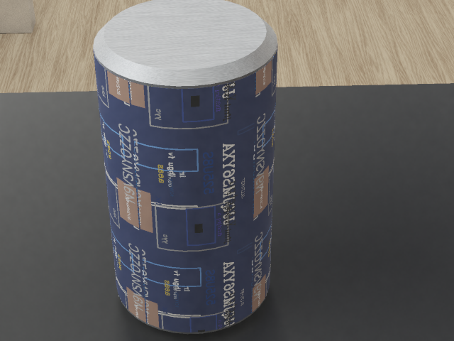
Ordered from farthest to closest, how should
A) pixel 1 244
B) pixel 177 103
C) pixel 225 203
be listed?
pixel 1 244
pixel 225 203
pixel 177 103

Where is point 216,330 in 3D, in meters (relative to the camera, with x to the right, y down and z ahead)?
(-0.004, 0.064, 0.364)

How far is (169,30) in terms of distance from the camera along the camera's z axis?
322 millimetres

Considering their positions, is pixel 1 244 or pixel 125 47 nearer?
pixel 125 47

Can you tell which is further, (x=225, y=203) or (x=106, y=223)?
(x=106, y=223)

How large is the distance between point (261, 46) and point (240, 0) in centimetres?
183.4

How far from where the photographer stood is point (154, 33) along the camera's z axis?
1.053 feet

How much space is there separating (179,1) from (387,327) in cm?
15.6

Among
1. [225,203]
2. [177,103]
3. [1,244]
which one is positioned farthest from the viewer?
[1,244]

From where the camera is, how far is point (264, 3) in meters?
2.10

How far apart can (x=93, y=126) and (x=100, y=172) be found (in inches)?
1.77

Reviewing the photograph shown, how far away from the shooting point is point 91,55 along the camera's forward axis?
6.206 feet

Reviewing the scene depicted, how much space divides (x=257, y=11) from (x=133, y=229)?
176.9 centimetres

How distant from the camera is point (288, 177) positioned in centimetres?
45.9

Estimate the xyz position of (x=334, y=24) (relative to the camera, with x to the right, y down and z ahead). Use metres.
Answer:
(0.238, -0.323, 2.006)

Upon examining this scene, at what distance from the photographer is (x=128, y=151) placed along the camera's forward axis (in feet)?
1.05

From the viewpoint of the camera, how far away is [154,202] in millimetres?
328

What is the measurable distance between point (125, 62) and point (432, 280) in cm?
17.5

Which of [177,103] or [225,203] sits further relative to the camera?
[225,203]

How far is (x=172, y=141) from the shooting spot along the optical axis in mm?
311

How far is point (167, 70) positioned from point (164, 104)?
1.1cm

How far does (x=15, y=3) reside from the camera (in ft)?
6.33

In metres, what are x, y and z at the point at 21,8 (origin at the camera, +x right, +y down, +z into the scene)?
(-0.440, -0.347, 1.936)
